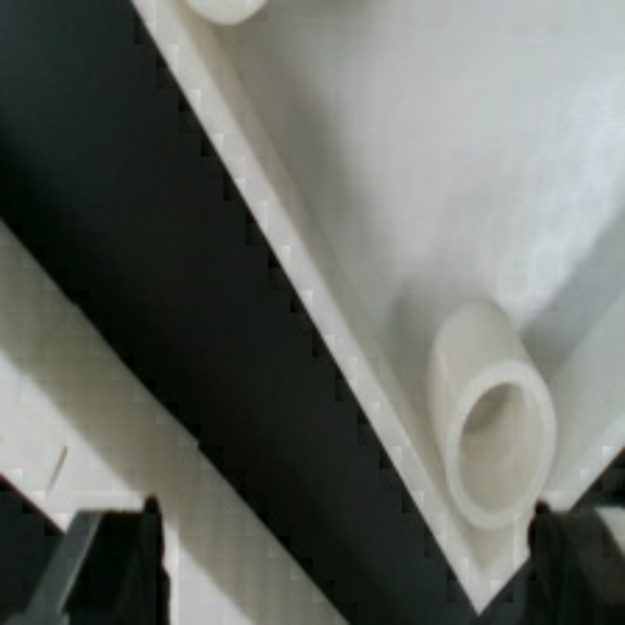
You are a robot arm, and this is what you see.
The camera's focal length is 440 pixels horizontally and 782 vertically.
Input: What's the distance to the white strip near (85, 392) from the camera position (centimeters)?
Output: 13.6 cm.
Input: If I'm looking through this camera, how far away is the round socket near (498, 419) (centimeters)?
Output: 15.6 cm.
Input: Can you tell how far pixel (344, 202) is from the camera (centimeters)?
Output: 14.2 cm.
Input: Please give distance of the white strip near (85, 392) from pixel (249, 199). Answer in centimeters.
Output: 6.6 cm.
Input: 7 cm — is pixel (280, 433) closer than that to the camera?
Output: No.
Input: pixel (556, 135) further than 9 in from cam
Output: No.
